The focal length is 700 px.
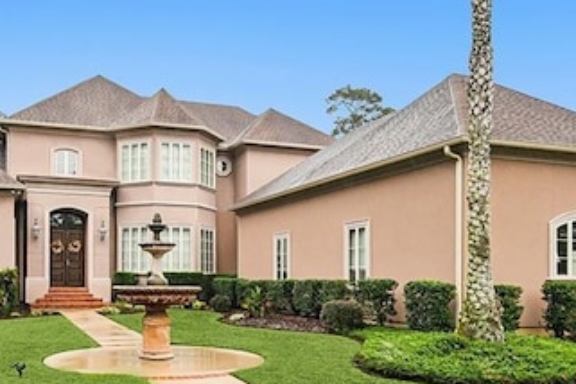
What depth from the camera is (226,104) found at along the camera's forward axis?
3219 cm

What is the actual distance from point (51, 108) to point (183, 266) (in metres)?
7.68

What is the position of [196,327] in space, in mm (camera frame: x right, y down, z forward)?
(-2129, 3113, 16011)

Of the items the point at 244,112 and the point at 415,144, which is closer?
the point at 415,144

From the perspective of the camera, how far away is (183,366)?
32.5 feet

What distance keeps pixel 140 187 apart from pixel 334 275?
363 inches

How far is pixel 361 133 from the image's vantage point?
21.7 meters

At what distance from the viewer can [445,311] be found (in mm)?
13713

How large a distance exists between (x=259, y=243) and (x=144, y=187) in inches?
181

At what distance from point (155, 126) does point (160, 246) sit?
14013 millimetres

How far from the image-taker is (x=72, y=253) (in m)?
23.5

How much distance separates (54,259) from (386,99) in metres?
29.8

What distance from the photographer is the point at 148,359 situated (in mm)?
10409

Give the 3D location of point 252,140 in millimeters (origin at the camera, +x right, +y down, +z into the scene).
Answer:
(-1459, -2022, 27496)

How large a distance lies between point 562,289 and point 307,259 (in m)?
7.58

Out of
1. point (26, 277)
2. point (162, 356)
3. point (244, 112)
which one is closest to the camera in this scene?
point (162, 356)

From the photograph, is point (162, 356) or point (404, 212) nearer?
point (162, 356)

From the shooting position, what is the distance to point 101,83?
27.4 metres

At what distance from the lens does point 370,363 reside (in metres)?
9.91

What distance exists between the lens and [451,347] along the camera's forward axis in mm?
10224

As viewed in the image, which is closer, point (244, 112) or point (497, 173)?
point (497, 173)

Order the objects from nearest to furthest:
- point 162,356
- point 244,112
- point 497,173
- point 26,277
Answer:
point 162,356
point 497,173
point 26,277
point 244,112

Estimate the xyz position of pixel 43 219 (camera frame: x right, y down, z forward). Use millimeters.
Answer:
(-8186, 942, 22641)
